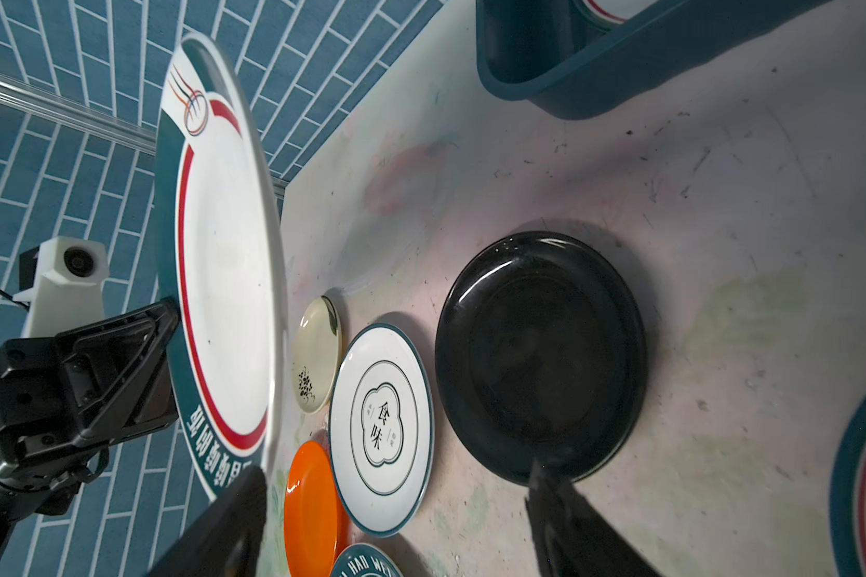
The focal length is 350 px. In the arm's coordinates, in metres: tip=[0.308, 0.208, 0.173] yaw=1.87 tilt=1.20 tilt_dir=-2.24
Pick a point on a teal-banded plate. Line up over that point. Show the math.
Teal-banded plate: at (221, 266)
Where the gripper would land: (647, 460)
Gap right in the picture ≈ -0.090 m
Gap up in the picture ≈ 0.085 m
Picture right, in the arm's axes = (cos(yaw), sin(yaw)) = (cos(1.87), sin(1.87)) = (-0.295, 0.956)
Picture up, in the arm's axes = (-sin(yaw), cos(yaw)) = (-0.956, -0.295)
Move = gap right × picture right + gap up × picture up = -0.090 × (-0.295, 0.956) + 0.085 × (-0.956, -0.295) = (-0.055, -0.111) m
Goal = tip + move = (0.308, 0.208) + (-0.055, -0.111) = (0.253, 0.097) m
Length of the move = √((-0.055)² + (-0.111)²) = 0.124 m
Already lined up (within 0.02 m)? 0.124 ≥ 0.02, so no
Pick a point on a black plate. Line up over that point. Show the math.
Black plate: at (540, 346)
Where the gripper would land: (647, 460)
Gap right in the picture ≈ -0.043 m
Gap up in the picture ≈ 0.063 m
Picture right, in the arm's axes = (cos(yaw), sin(yaw)) = (cos(1.87), sin(1.87)) = (-0.295, 0.956)
Picture up, in the arm's axes = (-sin(yaw), cos(yaw)) = (-0.956, -0.295)
Move = gap right × picture right + gap up × picture up = -0.043 × (-0.295, 0.956) + 0.063 × (-0.956, -0.295) = (-0.048, -0.060) m
Goal = tip + move = (0.308, 0.208) + (-0.048, -0.060) = (0.260, 0.148) m
Length of the move = √((-0.048)² + (-0.060)²) = 0.077 m
Already lined up (within 0.02 m)? 0.077 ≥ 0.02, so no
